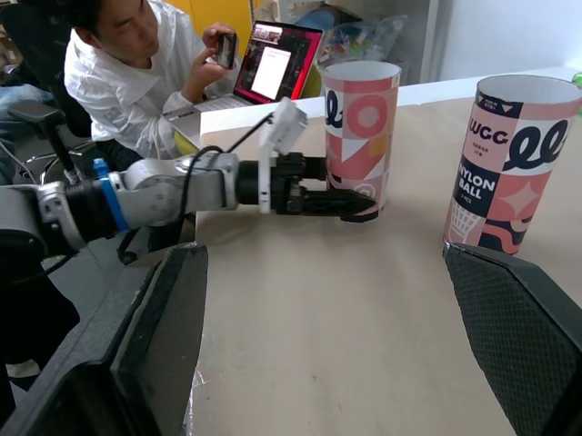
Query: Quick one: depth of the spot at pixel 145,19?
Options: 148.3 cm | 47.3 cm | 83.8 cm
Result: 83.8 cm
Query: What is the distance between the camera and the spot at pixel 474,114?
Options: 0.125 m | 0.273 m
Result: 0.273 m
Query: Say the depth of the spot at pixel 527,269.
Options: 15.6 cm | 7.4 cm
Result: 7.4 cm
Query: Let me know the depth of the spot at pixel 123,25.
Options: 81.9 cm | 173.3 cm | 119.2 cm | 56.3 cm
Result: 81.9 cm
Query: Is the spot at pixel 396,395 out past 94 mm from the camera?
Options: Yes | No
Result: Yes
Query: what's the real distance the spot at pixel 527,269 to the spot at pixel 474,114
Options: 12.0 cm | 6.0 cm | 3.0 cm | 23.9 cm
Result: 23.9 cm
